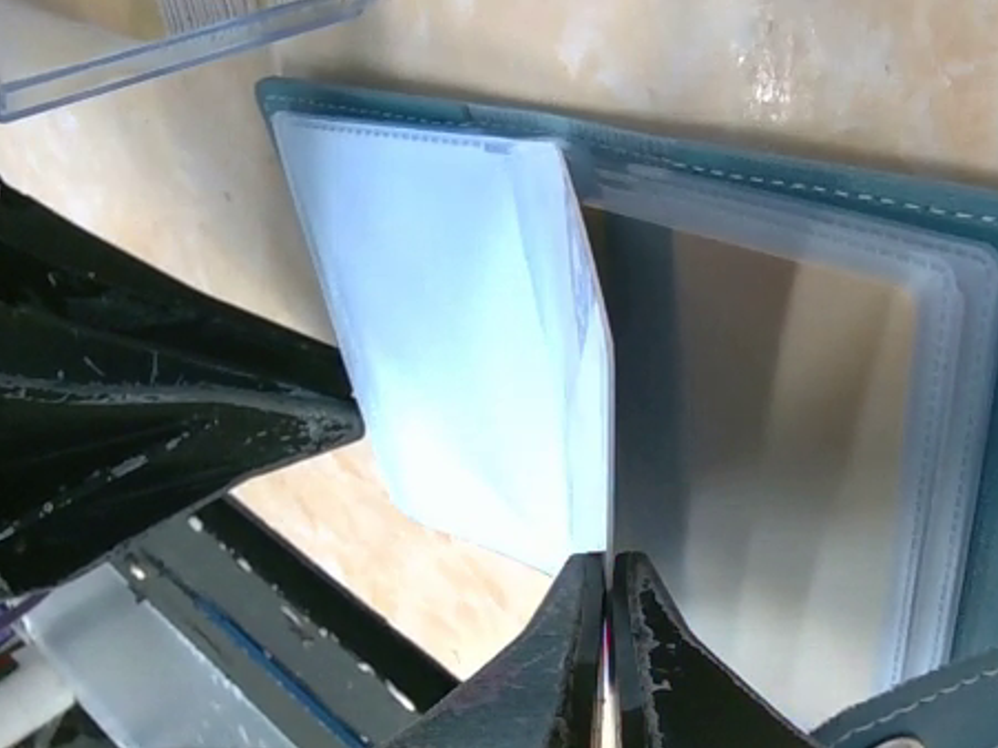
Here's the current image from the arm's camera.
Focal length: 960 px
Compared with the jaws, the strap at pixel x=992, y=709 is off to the right.
